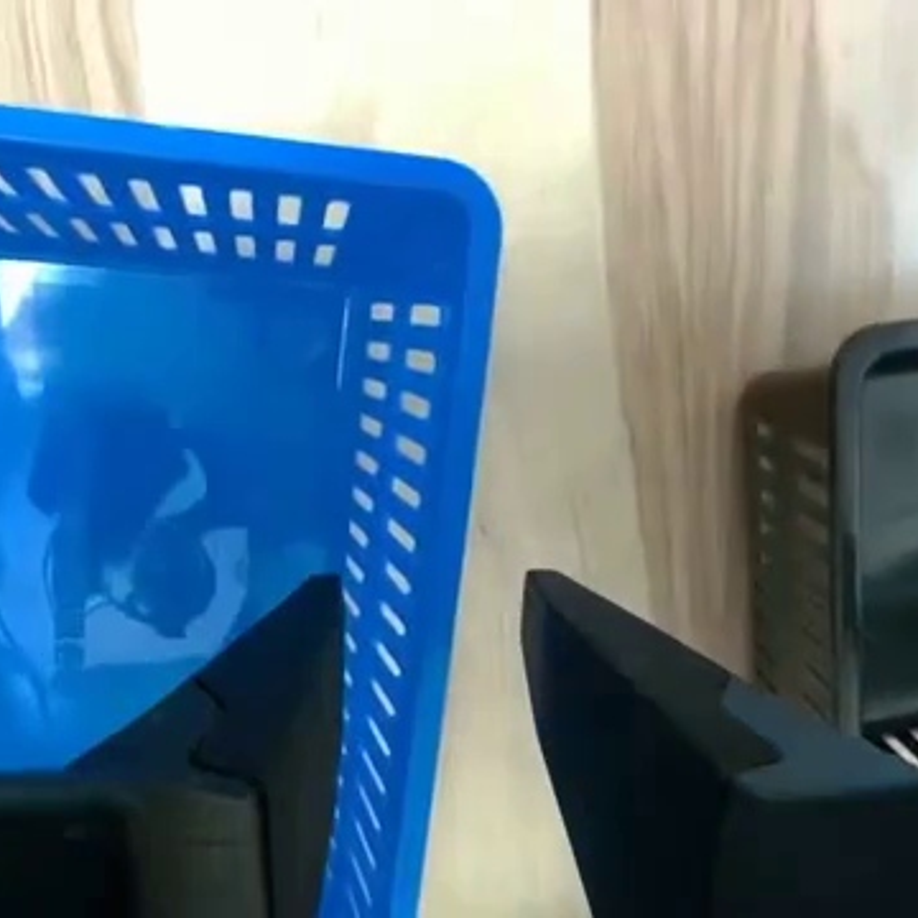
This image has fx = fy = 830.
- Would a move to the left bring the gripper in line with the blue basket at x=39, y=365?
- Yes
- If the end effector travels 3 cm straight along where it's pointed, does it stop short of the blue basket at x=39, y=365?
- Yes
